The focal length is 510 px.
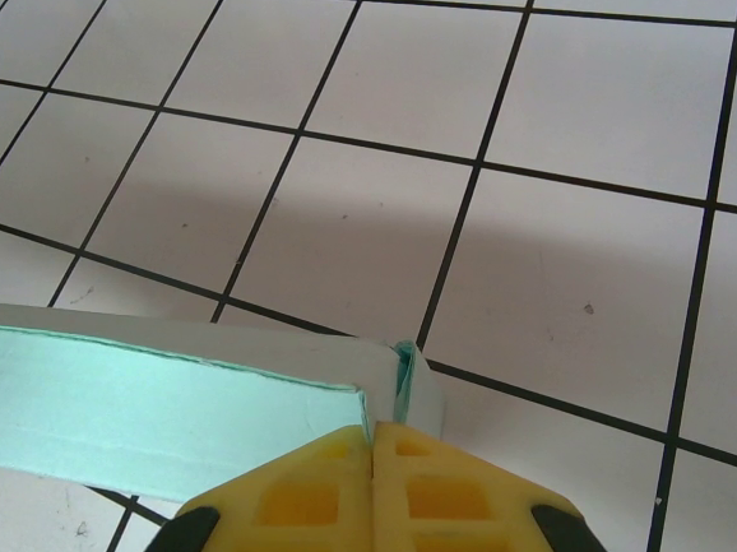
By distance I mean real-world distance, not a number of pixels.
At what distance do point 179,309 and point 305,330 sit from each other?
0.227ft

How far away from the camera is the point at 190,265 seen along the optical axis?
26.0 cm

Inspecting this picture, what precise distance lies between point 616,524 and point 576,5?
0.249 meters

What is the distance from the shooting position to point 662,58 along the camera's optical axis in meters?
0.244

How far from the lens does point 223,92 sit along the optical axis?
300mm

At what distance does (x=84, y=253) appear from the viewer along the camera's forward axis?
0.917ft

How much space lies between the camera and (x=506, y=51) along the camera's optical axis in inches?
10.44

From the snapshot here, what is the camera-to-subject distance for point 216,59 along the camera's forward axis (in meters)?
0.312

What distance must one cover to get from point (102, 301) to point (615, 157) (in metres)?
0.266

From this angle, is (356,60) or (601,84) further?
(356,60)

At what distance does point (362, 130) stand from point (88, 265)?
168 millimetres

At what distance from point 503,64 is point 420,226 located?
10.2 cm

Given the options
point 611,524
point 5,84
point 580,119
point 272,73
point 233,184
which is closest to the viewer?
point 611,524

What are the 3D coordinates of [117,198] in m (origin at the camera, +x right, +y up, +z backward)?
(-0.146, 0.045, -0.288)

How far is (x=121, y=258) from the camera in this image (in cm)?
27.2

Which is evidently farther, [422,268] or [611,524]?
[422,268]

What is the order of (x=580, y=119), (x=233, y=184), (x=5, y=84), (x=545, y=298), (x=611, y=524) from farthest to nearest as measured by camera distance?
(x=5, y=84) → (x=233, y=184) → (x=580, y=119) → (x=545, y=298) → (x=611, y=524)

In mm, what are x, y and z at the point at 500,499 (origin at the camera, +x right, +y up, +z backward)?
(17, -29, -65)

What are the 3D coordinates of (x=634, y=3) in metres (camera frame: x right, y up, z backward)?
(0.138, 0.141, -0.259)

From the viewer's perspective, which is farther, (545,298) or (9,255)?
(9,255)

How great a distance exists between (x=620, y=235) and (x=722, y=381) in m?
0.068

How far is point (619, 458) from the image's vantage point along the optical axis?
188 millimetres

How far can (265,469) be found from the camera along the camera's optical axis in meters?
0.074
